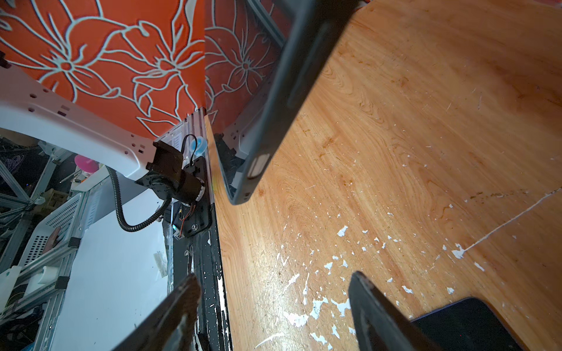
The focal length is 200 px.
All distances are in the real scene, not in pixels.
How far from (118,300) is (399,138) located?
675 millimetres

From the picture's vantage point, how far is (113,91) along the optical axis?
56.9cm

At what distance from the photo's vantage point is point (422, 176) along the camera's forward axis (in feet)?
0.993

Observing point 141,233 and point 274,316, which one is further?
point 141,233

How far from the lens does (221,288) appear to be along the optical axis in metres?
0.362

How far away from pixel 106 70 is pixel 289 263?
0.651m

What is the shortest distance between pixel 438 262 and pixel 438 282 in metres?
0.023

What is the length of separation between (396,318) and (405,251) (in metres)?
0.254

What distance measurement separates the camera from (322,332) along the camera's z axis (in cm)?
27.0

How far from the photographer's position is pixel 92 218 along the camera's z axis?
66.5cm

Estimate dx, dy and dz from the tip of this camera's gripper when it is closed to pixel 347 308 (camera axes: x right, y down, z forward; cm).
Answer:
(9.8, 12.5, 17.5)

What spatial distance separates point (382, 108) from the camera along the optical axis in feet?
1.260

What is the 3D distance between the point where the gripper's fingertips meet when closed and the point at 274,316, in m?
0.263

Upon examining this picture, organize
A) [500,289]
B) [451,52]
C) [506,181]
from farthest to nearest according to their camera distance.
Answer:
[451,52], [506,181], [500,289]

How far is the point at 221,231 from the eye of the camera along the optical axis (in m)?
0.416

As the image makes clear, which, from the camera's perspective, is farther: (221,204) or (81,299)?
(81,299)

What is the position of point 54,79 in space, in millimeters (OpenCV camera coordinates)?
(-573, -221, 508)

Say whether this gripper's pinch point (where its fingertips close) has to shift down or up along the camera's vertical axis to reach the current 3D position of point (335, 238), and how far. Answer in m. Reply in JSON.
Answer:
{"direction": "down", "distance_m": 0.050}

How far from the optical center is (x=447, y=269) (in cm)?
24.6

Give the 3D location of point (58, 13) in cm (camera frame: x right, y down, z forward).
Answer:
(-47.4, -32.2, 42.8)

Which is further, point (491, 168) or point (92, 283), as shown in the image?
point (92, 283)

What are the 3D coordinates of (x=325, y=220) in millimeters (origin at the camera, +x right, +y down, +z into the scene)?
(86, 78, 335)

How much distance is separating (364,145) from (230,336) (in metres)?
0.383

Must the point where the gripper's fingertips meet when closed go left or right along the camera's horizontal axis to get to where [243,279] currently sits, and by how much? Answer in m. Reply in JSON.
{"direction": "left", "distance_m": 0.058}

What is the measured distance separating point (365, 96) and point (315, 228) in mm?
278

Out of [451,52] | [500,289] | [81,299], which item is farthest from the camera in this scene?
[81,299]

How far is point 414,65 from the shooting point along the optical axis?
0.396 meters
